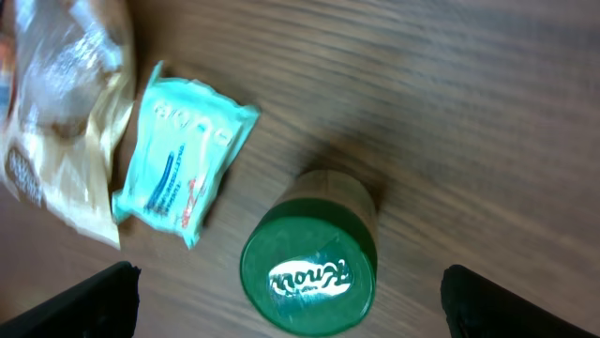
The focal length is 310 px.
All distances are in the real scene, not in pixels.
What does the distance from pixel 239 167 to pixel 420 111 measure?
131mm

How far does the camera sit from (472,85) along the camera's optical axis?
17.9 cm

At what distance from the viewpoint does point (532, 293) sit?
200mm

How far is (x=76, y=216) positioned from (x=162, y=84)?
0.131m

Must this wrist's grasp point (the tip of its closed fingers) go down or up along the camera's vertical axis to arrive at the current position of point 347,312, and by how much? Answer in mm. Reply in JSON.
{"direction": "down", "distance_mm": 27}

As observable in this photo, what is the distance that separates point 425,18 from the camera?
0.576ft

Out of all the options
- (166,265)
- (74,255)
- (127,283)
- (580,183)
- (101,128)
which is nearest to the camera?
(127,283)

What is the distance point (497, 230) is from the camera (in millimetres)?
195

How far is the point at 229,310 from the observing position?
0.870 feet

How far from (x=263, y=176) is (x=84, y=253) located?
8.16 inches

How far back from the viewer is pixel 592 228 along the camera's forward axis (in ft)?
0.598

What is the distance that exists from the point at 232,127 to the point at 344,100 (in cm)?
7.6

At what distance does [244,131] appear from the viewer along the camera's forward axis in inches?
8.35

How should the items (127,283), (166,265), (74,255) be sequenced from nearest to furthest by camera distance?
(127,283)
(166,265)
(74,255)

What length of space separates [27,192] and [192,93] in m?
0.163

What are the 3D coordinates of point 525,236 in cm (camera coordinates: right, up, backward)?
(14.6, -4.4, -19.2)

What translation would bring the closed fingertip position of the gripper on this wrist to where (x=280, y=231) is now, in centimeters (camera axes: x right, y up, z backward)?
(-0.7, 0.7, -3.6)

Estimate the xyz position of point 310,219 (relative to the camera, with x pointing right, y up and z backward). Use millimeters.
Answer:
(6, -22, -128)

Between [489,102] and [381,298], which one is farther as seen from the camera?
[381,298]

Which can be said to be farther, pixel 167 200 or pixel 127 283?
pixel 167 200

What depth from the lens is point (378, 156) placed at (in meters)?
0.202

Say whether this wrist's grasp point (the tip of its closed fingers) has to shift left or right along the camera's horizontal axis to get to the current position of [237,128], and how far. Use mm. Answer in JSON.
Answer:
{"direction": "left", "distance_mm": 40}

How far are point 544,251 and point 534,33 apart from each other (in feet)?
0.434

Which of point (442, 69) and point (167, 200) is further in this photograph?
point (167, 200)

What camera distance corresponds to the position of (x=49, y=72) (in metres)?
0.196

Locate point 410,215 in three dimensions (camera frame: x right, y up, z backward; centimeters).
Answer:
(7.7, -3.2, -20.6)

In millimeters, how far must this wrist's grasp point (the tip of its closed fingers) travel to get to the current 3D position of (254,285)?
50
